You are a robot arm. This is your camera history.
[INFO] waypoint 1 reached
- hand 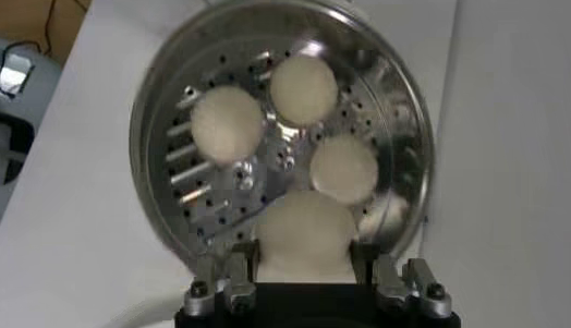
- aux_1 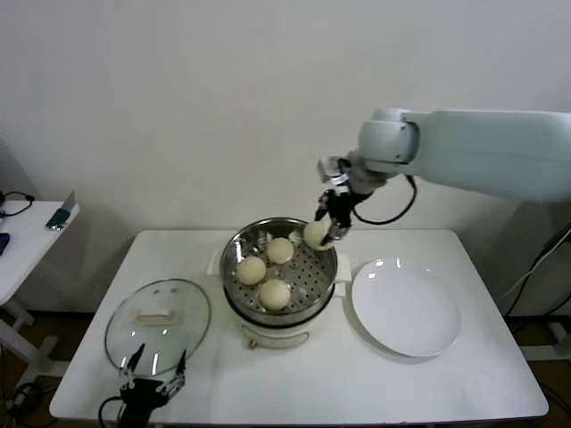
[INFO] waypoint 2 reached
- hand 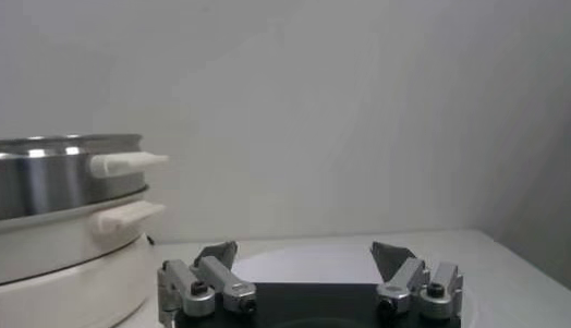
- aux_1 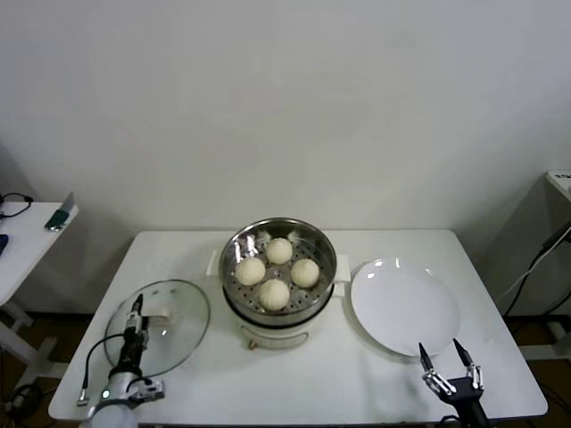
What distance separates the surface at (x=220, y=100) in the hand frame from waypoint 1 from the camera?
13.7 inches
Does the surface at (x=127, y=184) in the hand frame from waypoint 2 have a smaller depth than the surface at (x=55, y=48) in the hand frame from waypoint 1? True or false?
true
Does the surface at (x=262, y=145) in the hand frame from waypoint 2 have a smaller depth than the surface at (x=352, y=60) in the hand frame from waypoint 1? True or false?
false
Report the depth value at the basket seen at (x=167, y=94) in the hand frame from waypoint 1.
14.4 inches
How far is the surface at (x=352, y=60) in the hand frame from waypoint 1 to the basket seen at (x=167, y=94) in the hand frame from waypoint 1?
8.2 inches
